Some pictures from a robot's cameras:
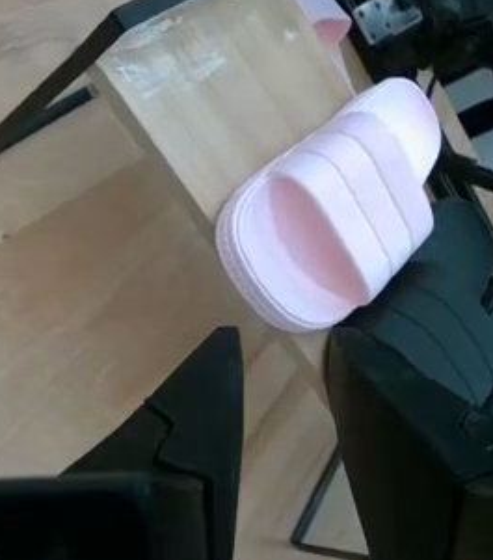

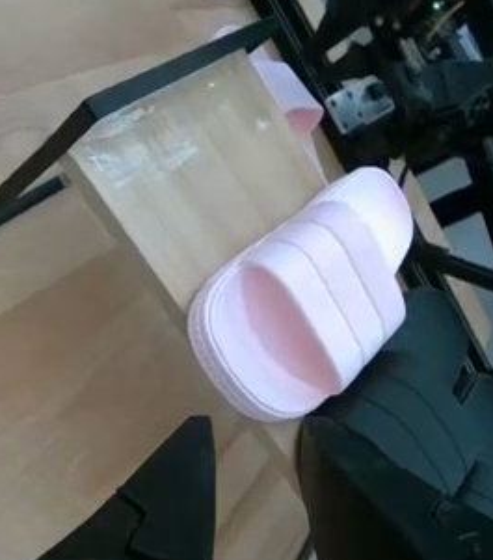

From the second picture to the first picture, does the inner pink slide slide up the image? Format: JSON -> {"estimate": "yes"}
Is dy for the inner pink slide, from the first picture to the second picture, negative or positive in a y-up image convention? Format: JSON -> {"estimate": "negative"}
